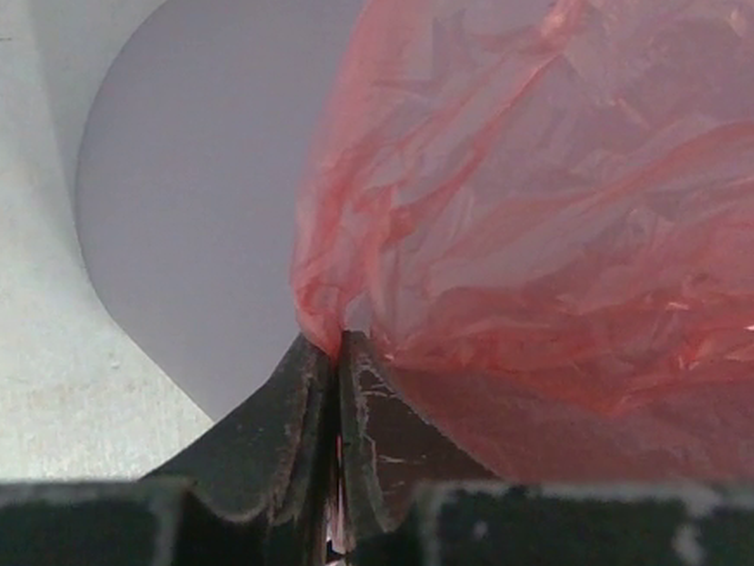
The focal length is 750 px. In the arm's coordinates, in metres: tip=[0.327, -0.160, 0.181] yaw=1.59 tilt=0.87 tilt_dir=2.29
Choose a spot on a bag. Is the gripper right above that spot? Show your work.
Bag: pixel (683, 213)
Going straight down, the gripper lands at: (19, 179)
Offset right in the picture ≈ 0.079 m
Offset up in the picture ≈ 0.017 m (measured in the arm's xy plane; from this camera angle, the point appears below the landing spot)
Picture right, in the arm's axes = (cos(yaw), sin(yaw)) = (cos(1.59), sin(1.59)) = (-0.019, 1.000)
Picture up, in the arm's axes = (-sin(yaw), cos(yaw)) = (-1.000, -0.019)
Move = offset right · picture right + offset up · picture up = 0.079 · (-0.019, 1.000) + 0.017 · (-1.000, -0.019) = (-0.019, 0.079) m
Target = tip + move = (0.327, -0.160) + (-0.019, 0.079) = (0.308, -0.081) m
Distance to move = √((-0.019)² + 0.079²) = 0.081 m
Lined up (within 0.02 m)? 0.081 ≥ 0.02, so no
